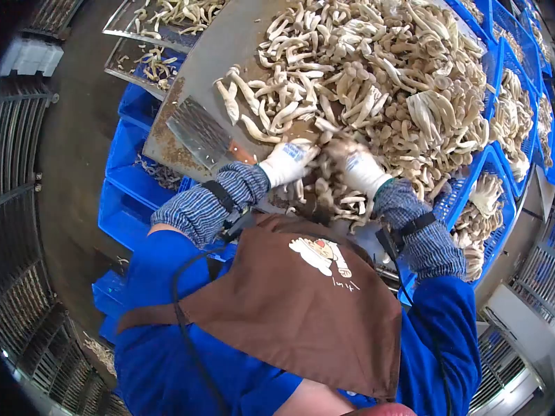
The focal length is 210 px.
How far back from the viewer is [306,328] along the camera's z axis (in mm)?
187

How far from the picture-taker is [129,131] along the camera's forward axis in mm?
989

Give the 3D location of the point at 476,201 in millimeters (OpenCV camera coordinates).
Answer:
(646, -23, 461)

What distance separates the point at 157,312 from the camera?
0.175 metres

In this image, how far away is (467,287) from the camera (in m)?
0.222

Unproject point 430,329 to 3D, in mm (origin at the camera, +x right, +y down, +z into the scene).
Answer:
(220, 180, 211)

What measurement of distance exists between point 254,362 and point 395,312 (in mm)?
182

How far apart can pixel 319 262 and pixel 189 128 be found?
0.447 meters

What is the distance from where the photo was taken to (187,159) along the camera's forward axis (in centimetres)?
51.8

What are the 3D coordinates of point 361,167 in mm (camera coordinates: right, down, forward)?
(180, -86, 426)

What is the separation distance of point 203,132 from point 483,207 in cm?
87.2

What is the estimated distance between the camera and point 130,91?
80.9 cm

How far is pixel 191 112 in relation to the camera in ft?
1.569

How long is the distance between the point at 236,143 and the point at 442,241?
0.496 m

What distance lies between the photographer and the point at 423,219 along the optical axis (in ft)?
1.068

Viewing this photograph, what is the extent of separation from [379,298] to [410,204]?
8.14 inches

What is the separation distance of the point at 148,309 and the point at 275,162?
36.6 cm

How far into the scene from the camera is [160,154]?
1.650ft
